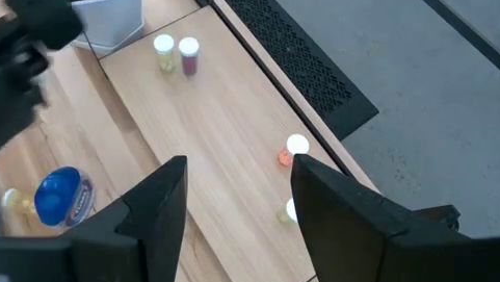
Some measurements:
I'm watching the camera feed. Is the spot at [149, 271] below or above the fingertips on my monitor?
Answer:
below
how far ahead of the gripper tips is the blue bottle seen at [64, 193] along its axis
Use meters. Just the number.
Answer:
0.233
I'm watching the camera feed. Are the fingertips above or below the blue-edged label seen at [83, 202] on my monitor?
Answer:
above
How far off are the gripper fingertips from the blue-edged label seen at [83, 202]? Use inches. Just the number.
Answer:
14.8
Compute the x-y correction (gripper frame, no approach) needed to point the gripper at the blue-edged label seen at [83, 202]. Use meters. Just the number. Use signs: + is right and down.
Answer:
(-0.169, 0.203)
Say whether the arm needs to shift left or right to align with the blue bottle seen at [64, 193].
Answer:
left
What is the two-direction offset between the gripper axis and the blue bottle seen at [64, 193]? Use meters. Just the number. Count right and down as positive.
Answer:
(-0.175, 0.167)
